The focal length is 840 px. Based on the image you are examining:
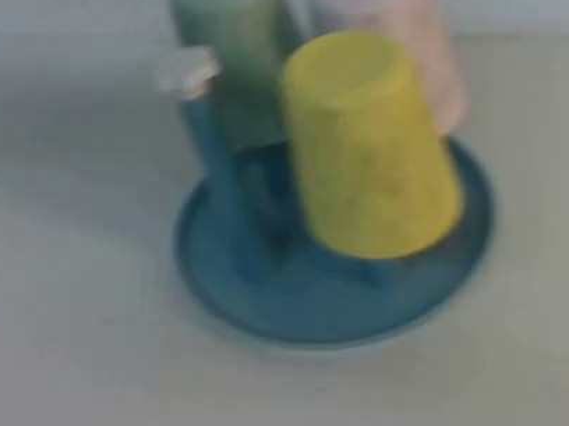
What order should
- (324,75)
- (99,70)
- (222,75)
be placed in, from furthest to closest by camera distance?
1. (99,70)
2. (222,75)
3. (324,75)

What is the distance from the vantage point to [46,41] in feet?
2.316

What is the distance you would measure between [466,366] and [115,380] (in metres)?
0.176

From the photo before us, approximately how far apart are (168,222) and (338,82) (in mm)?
199

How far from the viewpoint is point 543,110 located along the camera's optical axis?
0.500 meters

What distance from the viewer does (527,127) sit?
0.494 metres

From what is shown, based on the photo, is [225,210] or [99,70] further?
[99,70]

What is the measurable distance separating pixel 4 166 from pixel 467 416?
0.372 meters

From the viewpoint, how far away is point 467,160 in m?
0.483

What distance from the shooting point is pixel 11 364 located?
0.460 metres

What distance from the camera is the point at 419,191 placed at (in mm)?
365

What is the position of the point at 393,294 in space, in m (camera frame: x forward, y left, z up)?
(0.427, -0.056, -0.042)

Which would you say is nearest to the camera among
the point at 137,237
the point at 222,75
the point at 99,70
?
the point at 222,75

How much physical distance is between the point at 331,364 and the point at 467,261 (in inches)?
3.52

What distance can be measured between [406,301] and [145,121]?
0.837 ft

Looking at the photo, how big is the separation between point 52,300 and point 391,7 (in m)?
0.252

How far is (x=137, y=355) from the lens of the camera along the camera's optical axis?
44.3cm

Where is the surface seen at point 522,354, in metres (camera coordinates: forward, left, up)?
(0.386, -0.110, -0.065)

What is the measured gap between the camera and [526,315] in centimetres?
40.0

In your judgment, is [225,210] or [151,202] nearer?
[225,210]

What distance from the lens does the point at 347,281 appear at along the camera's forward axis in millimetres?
440

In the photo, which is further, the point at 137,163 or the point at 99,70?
the point at 99,70

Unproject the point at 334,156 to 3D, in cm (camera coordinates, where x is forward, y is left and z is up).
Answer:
(35.1, -2.1, 2.4)
